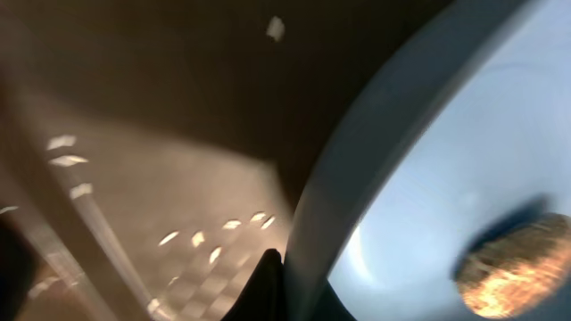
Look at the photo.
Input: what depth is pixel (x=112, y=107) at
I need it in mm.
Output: roughly 105 mm
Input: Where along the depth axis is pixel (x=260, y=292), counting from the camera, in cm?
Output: roughly 6.4 cm
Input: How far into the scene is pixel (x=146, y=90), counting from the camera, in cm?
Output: roughly 10.4 cm
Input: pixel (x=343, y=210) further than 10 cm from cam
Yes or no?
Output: no
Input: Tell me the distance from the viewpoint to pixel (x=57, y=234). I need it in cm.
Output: roughly 12.8 cm
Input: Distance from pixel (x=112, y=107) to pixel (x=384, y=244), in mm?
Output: roughly 124 mm
